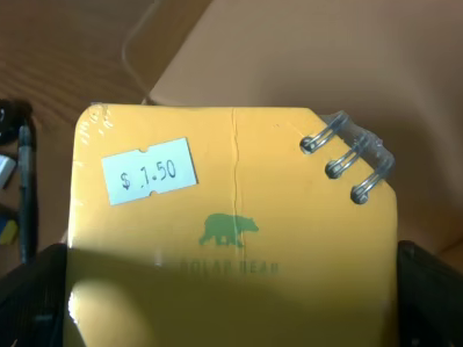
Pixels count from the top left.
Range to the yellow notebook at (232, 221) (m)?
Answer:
The camera is 0.085 metres from the yellow notebook at (232, 221).
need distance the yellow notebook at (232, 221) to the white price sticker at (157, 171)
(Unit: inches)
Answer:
roughly 0.8 inches
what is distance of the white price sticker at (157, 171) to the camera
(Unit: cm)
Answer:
It's about 8.8 centimetres away.
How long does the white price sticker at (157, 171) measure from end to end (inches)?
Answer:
Roughly 0.8 inches.
